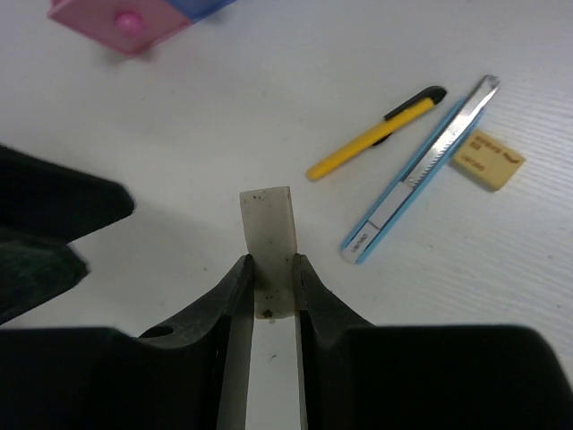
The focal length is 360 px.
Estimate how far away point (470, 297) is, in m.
0.217
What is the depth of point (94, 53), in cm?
34.2
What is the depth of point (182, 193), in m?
0.301
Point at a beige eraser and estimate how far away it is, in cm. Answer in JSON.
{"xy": [486, 159], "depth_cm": 20.2}
